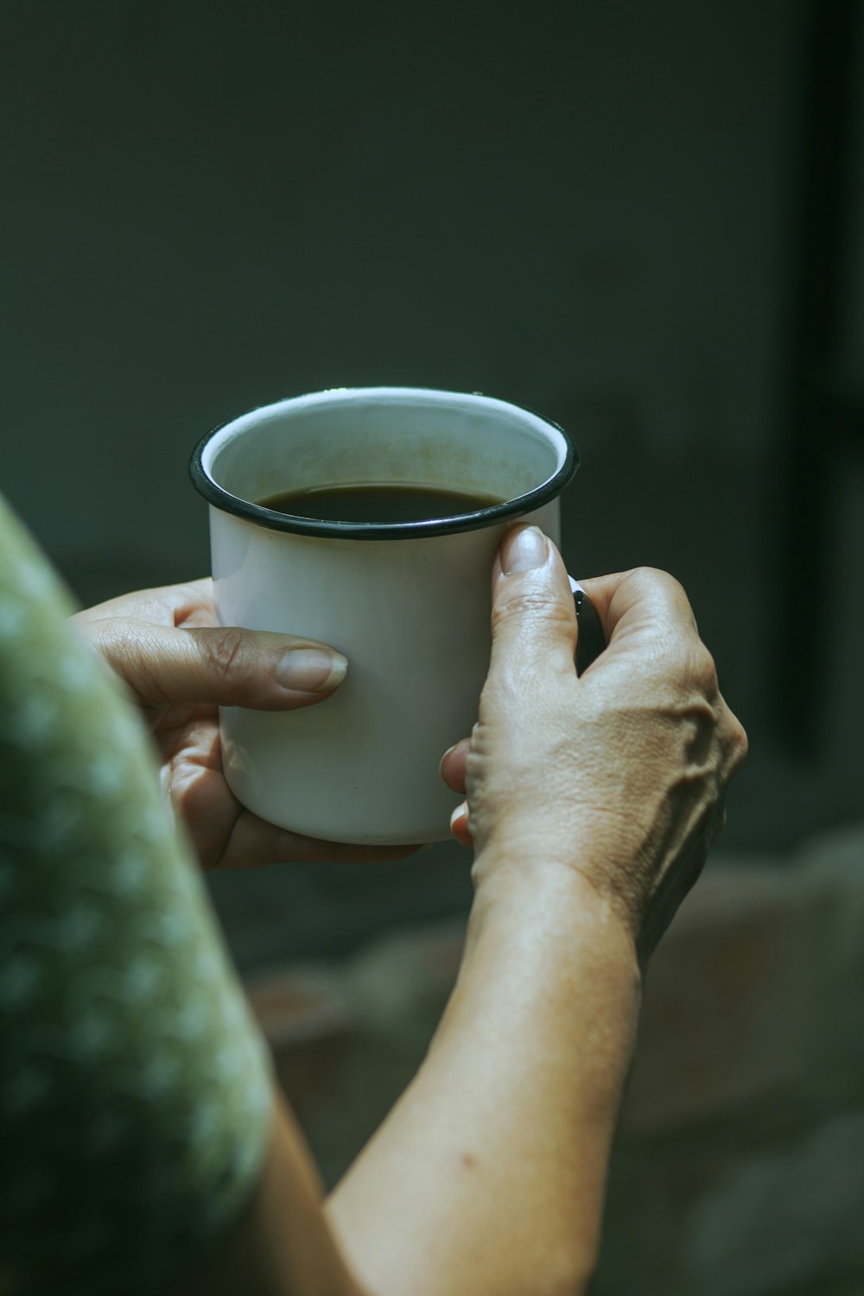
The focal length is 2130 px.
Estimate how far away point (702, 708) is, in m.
0.479
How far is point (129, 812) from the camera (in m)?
0.320
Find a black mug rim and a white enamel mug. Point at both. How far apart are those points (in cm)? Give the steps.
Black mug rim: pixel (384, 530), depth ≈ 44.2 cm
White enamel mug: pixel (370, 594), depth ≈ 45.3 cm
Difference in the image plane ≈ 1.3 cm
Depth difference = 45.3 - 44.2 = 1.1 cm
Total distance = √(difference in the image plane² + depth difference²) = √(1.3² + 1.1²) = 1.7 cm
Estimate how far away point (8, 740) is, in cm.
30.8
